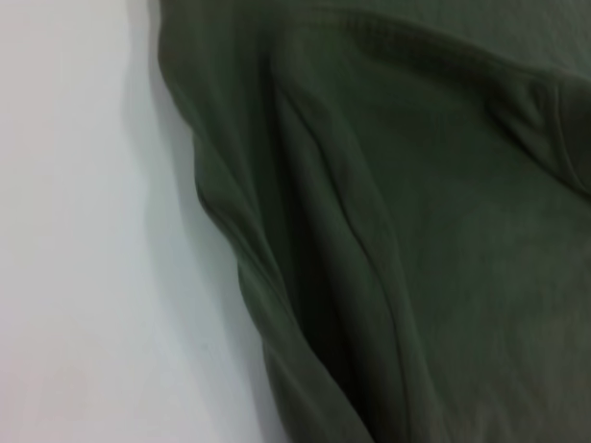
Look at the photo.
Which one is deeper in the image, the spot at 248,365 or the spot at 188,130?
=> The spot at 188,130.
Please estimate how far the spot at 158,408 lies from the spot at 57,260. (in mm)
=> 57 mm.
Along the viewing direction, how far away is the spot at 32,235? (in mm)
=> 187 mm.
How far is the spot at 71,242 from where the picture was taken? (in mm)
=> 192 mm.
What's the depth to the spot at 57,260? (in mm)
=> 188 mm.
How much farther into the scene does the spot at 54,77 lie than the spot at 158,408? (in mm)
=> 31 mm.
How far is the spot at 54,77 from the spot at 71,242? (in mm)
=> 65 mm.
